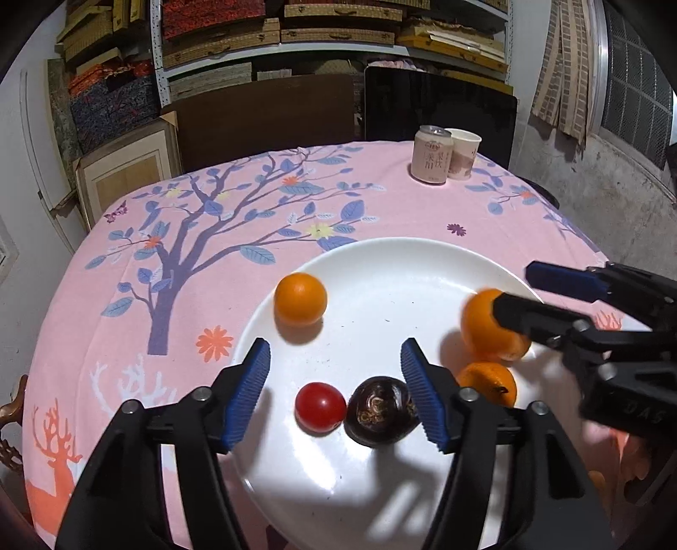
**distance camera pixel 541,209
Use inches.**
12.9 inches

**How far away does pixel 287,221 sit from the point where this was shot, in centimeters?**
31.3 centimeters

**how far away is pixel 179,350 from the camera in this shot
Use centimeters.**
18.6 centimeters

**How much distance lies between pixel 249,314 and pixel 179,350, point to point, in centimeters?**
7.2 centimeters

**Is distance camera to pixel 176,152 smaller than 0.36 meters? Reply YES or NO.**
NO

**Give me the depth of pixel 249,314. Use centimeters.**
21.2 centimeters

